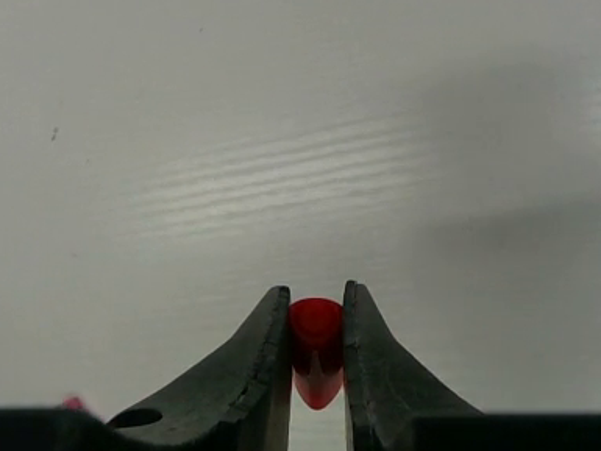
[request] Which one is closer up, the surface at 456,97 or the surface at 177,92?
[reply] the surface at 456,97
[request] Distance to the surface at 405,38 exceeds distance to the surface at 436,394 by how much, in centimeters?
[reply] ~12 centimeters
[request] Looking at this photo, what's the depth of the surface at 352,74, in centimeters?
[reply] ~21 centimeters
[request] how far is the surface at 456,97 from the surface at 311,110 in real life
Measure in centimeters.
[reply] ~5 centimeters
